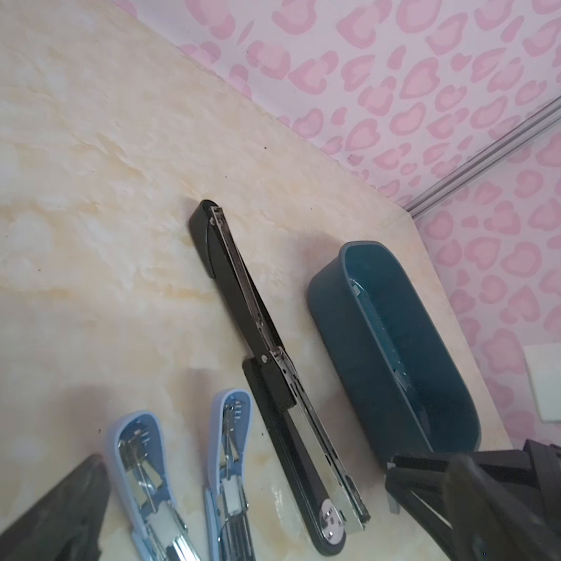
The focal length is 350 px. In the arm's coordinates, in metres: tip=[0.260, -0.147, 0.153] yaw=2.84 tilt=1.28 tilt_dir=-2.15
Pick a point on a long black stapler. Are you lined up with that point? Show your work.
Long black stapler: pixel (333, 511)
Where the gripper would land, going straight down: (73, 536)
Gap right in the picture ~ 0.179 m
Gap up in the picture ~ 0.023 m
Picture right, in the arm's axes = (cos(yaw), sin(yaw)) = (cos(2.84), sin(2.84)) = (-0.955, 0.297)
Picture up, in the arm's axes = (-sin(yaw), cos(yaw)) = (-0.297, -0.955)
Move = gap right * picture right + gap up * picture up = 0.179 * (-0.955, 0.297) + 0.023 * (-0.297, -0.955) = (-0.178, 0.031) m
Target = tip + move = (0.260, -0.147) + (-0.178, 0.031) = (0.082, -0.116) m
Distance to move = sqrt((-0.178)**2 + 0.031**2) = 0.181 m
Lined up (within 0.02 m)? 0.181 >= 0.02, so no
